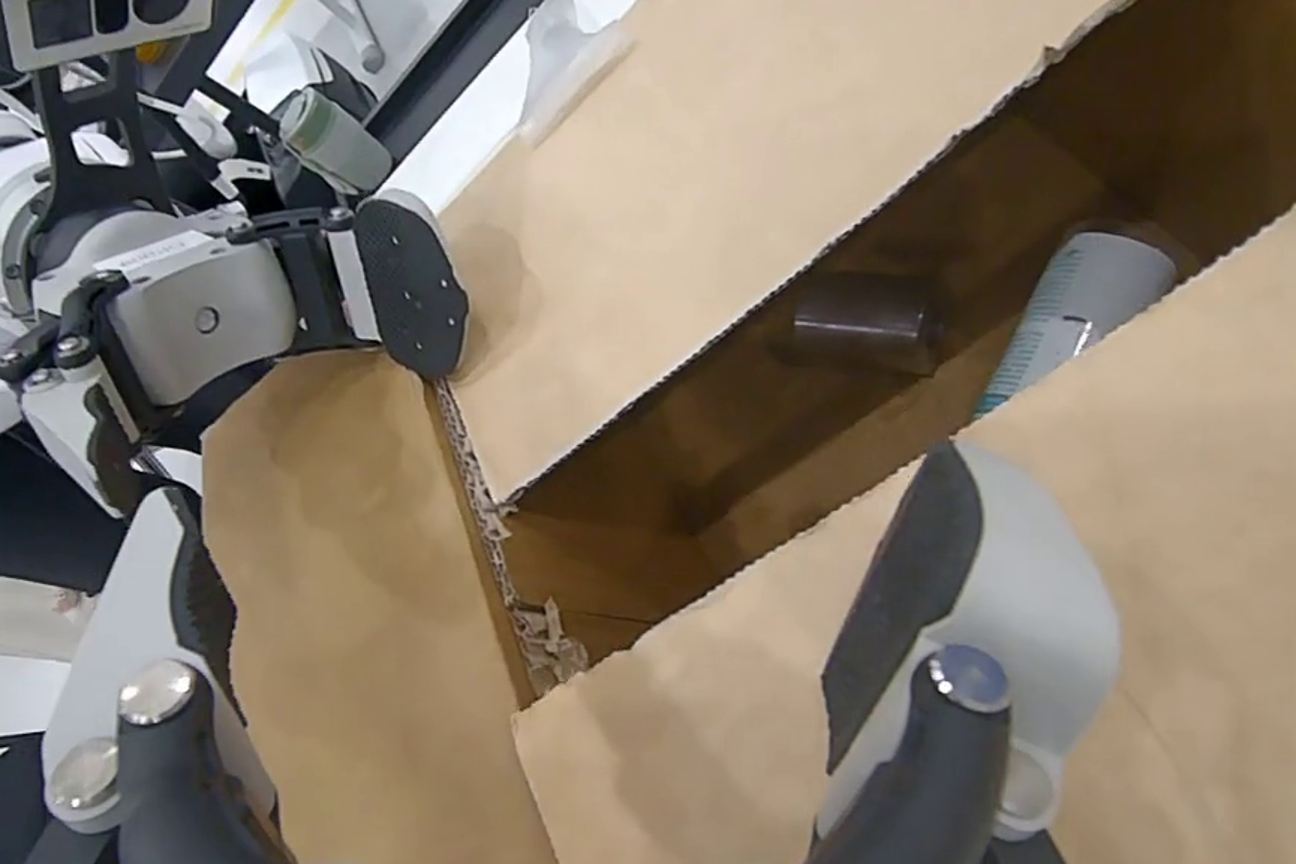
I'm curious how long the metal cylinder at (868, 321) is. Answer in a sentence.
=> Measured along its longest side, the metal cylinder at (868, 321) is about 58 millimetres.
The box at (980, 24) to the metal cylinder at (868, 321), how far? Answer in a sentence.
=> The 3D distance between the box at (980, 24) and the metal cylinder at (868, 321) comes to 140 millimetres.
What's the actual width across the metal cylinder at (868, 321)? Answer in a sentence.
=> The breadth of the metal cylinder at (868, 321) is about 37 millimetres.
